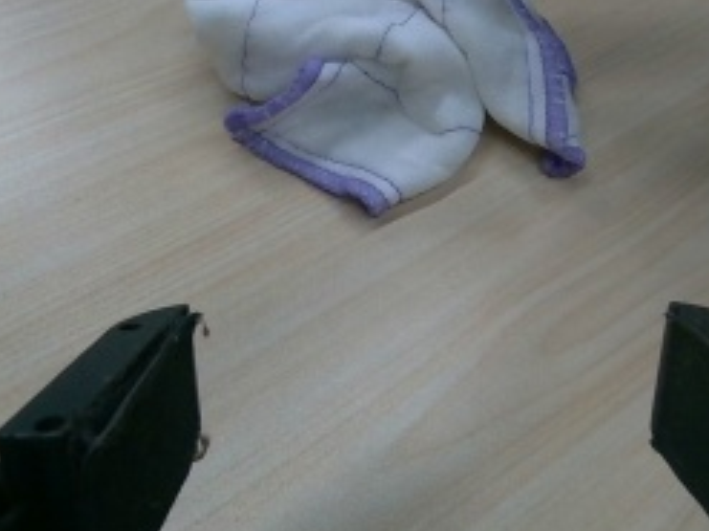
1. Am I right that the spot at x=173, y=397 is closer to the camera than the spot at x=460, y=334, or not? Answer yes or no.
Yes.
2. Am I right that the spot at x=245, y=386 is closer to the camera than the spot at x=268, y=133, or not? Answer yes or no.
Yes.
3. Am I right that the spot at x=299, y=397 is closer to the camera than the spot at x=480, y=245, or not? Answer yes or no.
Yes.
